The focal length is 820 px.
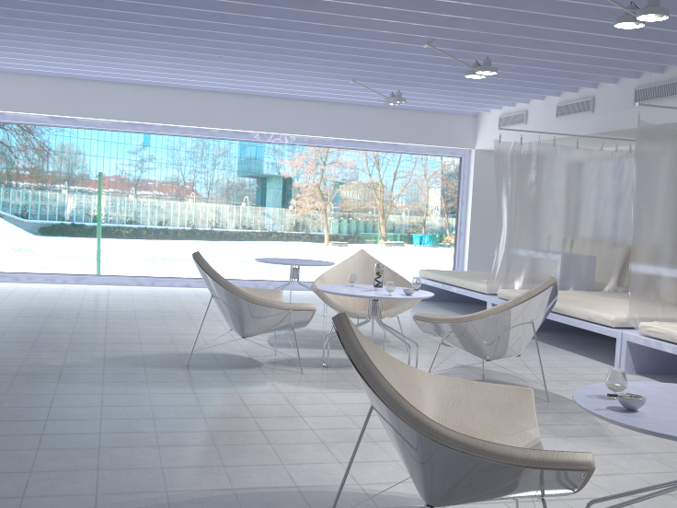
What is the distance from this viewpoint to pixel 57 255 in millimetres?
11391

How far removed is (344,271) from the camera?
6908 mm

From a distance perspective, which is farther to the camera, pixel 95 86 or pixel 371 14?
pixel 95 86

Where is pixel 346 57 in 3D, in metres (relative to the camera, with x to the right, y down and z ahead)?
(0.07, -1.82, 7.56)

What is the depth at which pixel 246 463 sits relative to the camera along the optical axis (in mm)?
3430

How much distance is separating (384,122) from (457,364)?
533 centimetres

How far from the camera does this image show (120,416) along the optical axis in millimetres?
4054

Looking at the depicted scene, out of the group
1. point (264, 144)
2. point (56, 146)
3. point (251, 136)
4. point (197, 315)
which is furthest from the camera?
point (264, 144)

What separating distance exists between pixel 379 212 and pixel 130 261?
3.80m

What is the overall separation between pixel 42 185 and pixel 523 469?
10.3 metres

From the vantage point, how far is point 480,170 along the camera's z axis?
11066 millimetres

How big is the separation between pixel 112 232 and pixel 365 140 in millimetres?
3860

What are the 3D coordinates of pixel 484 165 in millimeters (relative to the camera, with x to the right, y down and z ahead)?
(1980, -1205, 11072)

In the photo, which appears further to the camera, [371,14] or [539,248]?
[539,248]

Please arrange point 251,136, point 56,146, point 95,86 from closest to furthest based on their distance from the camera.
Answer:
1. point 95,86
2. point 251,136
3. point 56,146

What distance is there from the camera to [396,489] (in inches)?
127

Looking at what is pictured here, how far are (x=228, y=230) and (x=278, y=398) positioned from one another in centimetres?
759

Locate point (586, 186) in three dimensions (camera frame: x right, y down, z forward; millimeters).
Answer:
(2551, -696, 8390)

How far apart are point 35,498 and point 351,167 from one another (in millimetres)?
9852

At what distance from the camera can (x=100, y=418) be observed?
4003 mm

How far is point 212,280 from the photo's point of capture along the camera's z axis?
5.24 m

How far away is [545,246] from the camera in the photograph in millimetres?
8297

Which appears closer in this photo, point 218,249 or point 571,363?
point 571,363
